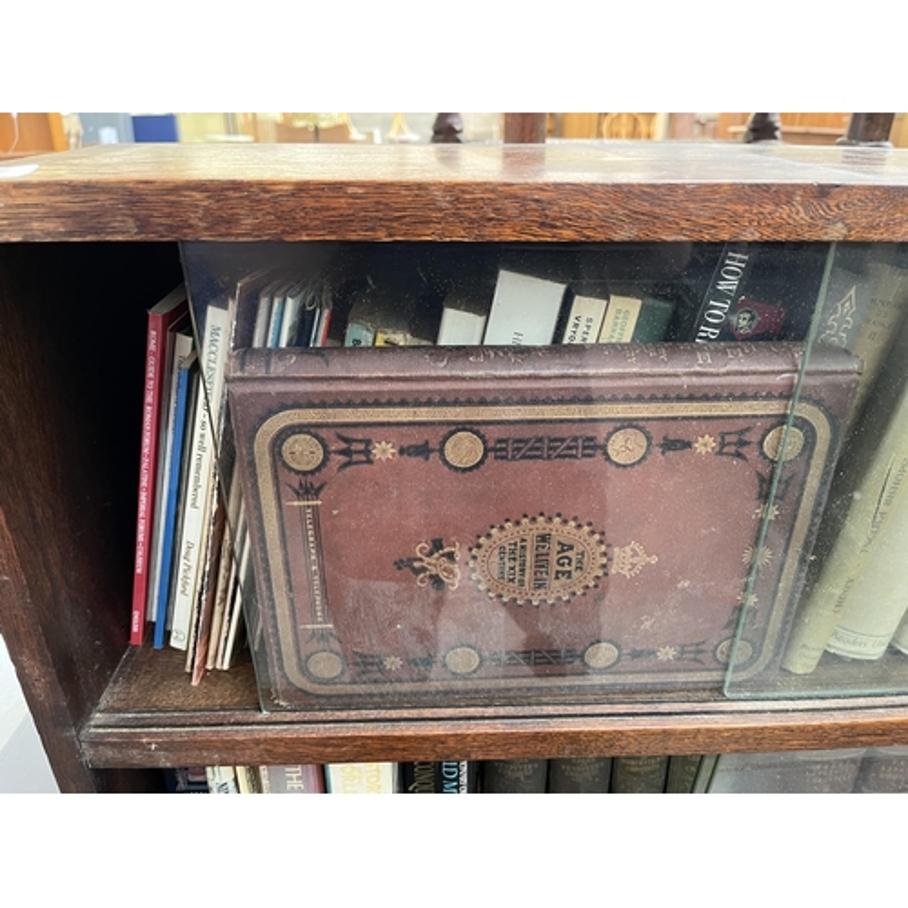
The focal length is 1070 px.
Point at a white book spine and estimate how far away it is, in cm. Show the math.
Position in the image: (200, 474)
Edge pixels: (178, 649), (218, 311)
Span in pixels = sqrt((218 - 178)^2 + (649 - 311)^2) = 340 px
Actual span ≈ 21.7 cm
Distance = focal length * actual span / span in pixels = 1070 * 21.7 / 340 = 68.3 cm
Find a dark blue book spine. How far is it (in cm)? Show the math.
Position in the image: (173, 500)
Edge pixels: (158, 649), (191, 358)
Span in pixels = sqrt((191 - 158)^2 + (649 - 358)^2) = 293 px
Actual span ≈ 18.2 cm
Distance = focal length * actual span / span in pixels = 1070 * 18.2 / 293 = 66.5 cm
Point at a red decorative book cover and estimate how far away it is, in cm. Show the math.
Position in the image: (527, 518)
Edge pixels: (255, 540), (827, 485)
Span in pixels = sqrt((827 - 255)^2 + (540 - 485)^2) = 575 px
Actual span ≈ 34.2 cm
Distance = focal length * actual span / span in pixels = 1070 * 34.2 / 575 = 63.6 cm
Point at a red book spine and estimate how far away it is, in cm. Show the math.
Position in the image: (151, 456)
Edge pixels: (137, 645), (169, 296)
Span in pixels = sqrt((169 - 137)^2 + (645 - 296)^2) = 350 px
Actual span ≈ 21.9 cm
Distance = focal length * actual span / span in pixels = 1070 * 21.9 / 350 = 67.0 cm
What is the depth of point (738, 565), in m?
0.660
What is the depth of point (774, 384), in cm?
61.2
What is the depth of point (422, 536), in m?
0.640
